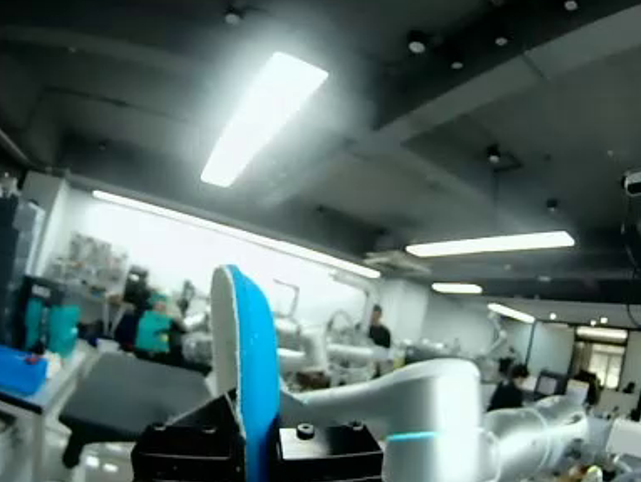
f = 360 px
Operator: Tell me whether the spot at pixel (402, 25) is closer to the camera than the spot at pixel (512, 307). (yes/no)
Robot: Yes.
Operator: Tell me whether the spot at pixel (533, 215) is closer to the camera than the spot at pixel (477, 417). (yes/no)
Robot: No.
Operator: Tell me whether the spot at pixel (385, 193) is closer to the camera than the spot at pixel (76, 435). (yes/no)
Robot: No.
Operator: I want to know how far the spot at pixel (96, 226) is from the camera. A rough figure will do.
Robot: 4.7 metres.
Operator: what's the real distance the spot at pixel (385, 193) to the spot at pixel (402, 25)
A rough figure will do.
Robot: 2.6 metres.
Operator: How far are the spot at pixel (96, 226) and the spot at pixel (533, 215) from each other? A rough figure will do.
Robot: 6.2 metres.
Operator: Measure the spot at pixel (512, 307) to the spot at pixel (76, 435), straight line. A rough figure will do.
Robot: 6.9 metres.
